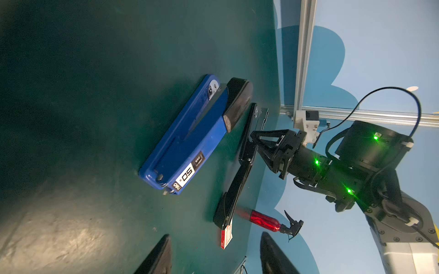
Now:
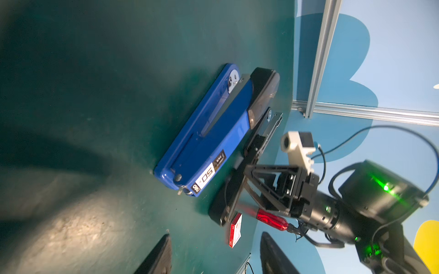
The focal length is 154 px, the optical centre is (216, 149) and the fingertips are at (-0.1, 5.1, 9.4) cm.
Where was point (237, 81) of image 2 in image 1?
[216, 90]
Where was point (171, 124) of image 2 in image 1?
[154, 130]
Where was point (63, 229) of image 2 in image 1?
[54, 223]
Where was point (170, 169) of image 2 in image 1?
[153, 170]
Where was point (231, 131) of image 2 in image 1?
[208, 134]
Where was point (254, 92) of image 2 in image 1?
[229, 99]
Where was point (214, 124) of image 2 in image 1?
[193, 128]
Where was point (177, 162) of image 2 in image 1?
[160, 164]
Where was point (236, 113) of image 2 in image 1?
[212, 119]
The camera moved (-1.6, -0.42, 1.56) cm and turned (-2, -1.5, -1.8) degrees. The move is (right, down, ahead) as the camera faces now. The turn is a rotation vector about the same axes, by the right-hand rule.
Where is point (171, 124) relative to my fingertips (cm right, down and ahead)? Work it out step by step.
In image 1: (154, 130)
Lens distortion: small
Without the rotation = (154, 130) rotated by (2, 1.5, 1.8) degrees = (159, 123)
Shift in x = 159 − 171 = -12 px
Pixels from centre = 159 − 216 = -57 px
Depth = (focal length × move right − pixels from centre × move ahead) / shift = (154 × (-1.6) − (-57) × 1.56) / (-12) = (-246.4 − (-88.92)) / (-12) = -157.48 / (-12) = 13.1 cm
Right of the camera = (x − centre x) × depth / focal length = (171 − 216) × 13.1 / 154 = -3.8 cm
Down from the camera = (y − centre y) × depth / focal length = (124 − 149) × 13.1 / 154 = -2.1 cm
Offset = (right, down, depth) − fingertips = (-3.8, -2.1, 13.1) − (-0.1, 5.1, 9.4) = (-3.7, -7.2, 3.7) cm
Would the fingertips close on that exact spot? no
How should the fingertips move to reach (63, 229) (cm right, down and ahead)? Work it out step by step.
In image 1: (54, 223)
Lens distortion: small
Without the rotation = (54, 223) rotated by (2, 1.5, 1.8) degrees = (63, 210)
Shift in y = 210 − 229 = -19 px
Pixels from centre = 210 − 149 = 61 px
Depth = (focal length × move down − pixels from centre × move ahead) / shift = (154 × (-0.42) − 61 × 1.56) / (-19) = (-64.68 − 95.16) / (-19) = -159.84 / (-19) = 8.4 cm
Right of the camera ≈ -8.4 cm
Down from the camera ≈ 4.1 cm
Offset = (right, down, depth) − fingertips = (-8.4, 4.1, 8.4) − (-0.1, 5.1, 9.4) = (-8.3, -1.0, -1.0) cm
Would the fingertips close on that exact spot? no
